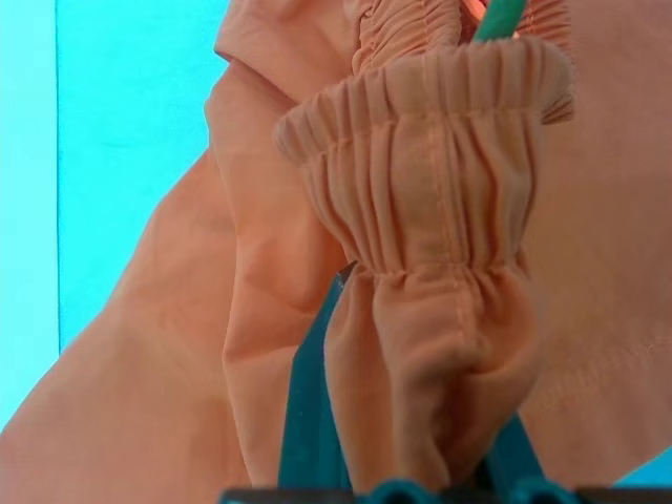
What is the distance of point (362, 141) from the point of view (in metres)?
0.066

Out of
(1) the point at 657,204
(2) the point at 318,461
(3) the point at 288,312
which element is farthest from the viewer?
(1) the point at 657,204

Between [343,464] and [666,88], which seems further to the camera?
[666,88]

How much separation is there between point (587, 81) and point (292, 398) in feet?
0.535

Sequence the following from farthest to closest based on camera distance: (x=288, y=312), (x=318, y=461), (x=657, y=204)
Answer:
(x=657, y=204) → (x=288, y=312) → (x=318, y=461)

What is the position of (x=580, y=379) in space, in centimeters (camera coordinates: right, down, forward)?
(8.3, 4.4, 13.9)

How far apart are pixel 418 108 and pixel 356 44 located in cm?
7.8

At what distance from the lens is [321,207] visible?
0.072 m

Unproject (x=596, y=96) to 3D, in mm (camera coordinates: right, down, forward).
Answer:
(100, -60, 156)

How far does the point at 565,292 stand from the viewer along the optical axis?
0.482 feet

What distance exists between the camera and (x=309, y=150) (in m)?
0.071

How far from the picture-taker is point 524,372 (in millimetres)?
70

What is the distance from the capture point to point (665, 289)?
0.475 feet

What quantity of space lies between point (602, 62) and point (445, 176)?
0.467 feet

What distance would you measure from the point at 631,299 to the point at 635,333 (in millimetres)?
12

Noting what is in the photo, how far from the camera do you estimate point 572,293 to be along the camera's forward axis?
5.78 inches

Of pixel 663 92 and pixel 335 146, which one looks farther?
pixel 663 92

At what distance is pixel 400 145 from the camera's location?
0.208ft

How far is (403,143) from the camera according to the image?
0.063m

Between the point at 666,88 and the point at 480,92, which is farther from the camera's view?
the point at 666,88

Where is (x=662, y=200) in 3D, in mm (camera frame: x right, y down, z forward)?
(120, -19, 150)

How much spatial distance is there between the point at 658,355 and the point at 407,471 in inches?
4.88

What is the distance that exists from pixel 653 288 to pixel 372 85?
0.461 feet
